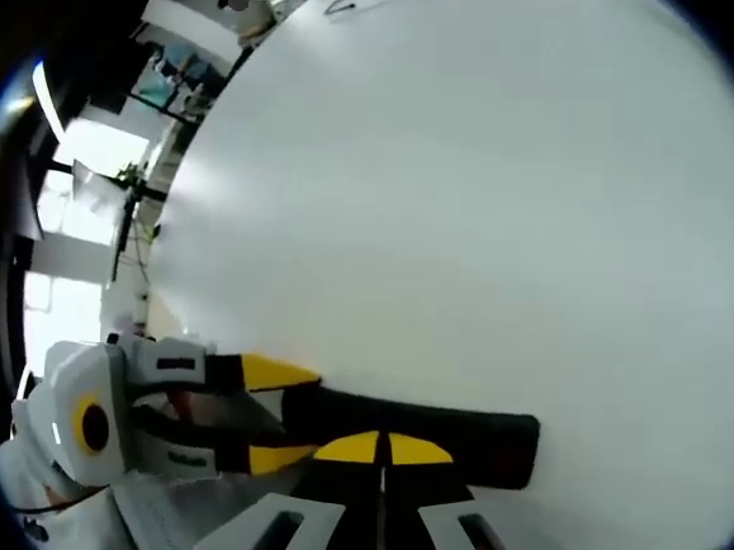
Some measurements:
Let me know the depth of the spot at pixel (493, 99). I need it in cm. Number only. 14
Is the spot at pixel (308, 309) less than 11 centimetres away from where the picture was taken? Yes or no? no
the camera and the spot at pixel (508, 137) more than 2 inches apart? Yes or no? yes
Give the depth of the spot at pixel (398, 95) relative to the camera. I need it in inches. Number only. 7
